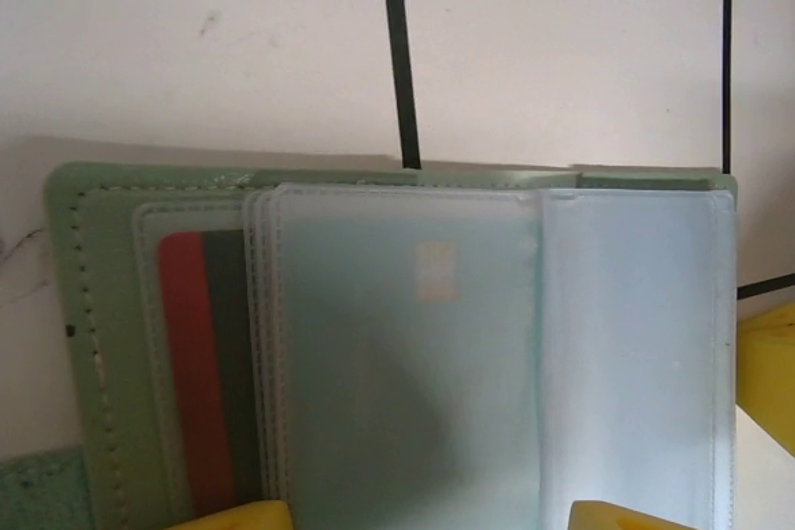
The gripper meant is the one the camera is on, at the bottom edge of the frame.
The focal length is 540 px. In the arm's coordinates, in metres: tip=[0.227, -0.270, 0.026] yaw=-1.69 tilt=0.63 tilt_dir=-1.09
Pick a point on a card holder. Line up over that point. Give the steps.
Card holder: pixel (397, 396)
Going straight down, the gripper lands at: (408, 508)
Offset right in the picture ≈ -0.003 m
Offset up in the picture ≈ 0.022 m
Picture right, in the arm's axes = (cos(yaw), sin(yaw)) = (cos(-1.69), sin(-1.69)) = (-0.119, -0.993)
Picture up, in the arm's axes = (-sin(yaw), cos(yaw)) = (0.993, -0.119)
Move = offset right × picture right + offset up × picture up = -0.003 × (-0.119, -0.993) + 0.022 × (0.993, -0.119) = (0.022, 0.000) m
Target = tip + move = (0.227, -0.270) + (0.022, 0.000) = (0.249, -0.270) m
Length of the move = √(0.022² + 0.000²) = 0.022 m
Lined up already (within 0.02 m)? 0.022 ≥ 0.02, so no
